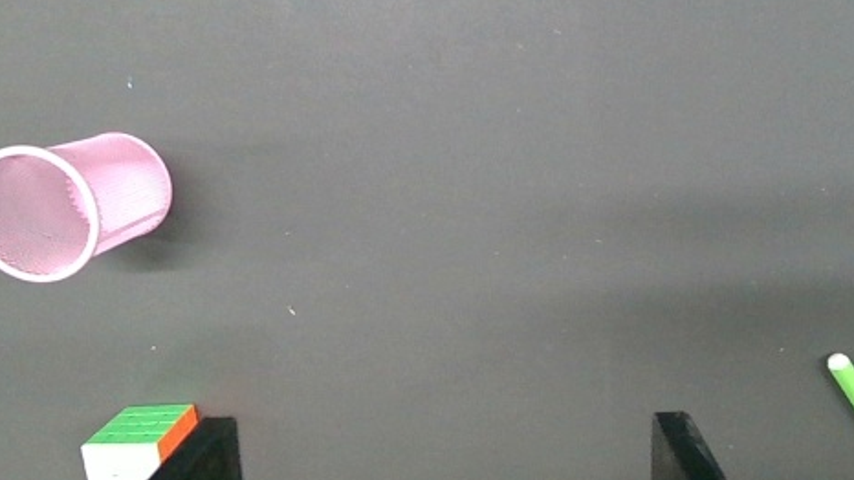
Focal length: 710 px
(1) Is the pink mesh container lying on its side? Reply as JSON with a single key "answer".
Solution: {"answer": "yes"}
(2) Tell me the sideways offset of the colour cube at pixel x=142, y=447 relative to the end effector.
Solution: 24.7 centimetres to the left, approximately.
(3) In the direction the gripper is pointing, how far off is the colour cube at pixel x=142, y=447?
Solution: Roughly 33.8 centimetres ahead of the tips.
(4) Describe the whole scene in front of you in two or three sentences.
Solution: You are looking at a mostly empty dark grey surface with a few pale specks on it. On the left are a tipped-over pink mesh cup and, below it, a cube with green, white and orange faces, partly hidden by one of your black gripper fingers. At the right edge, a green stick-like object with a white end is only partly in view.
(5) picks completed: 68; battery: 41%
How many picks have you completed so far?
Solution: 68 picks
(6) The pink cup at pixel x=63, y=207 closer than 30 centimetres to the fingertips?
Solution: no
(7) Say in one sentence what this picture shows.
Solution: A pink mesh cup lying on its side, a colourful puzzle cube and the end of a green stick-like object are on a plain dark grey surface, with your two black gripper fingers at the bottom edge.
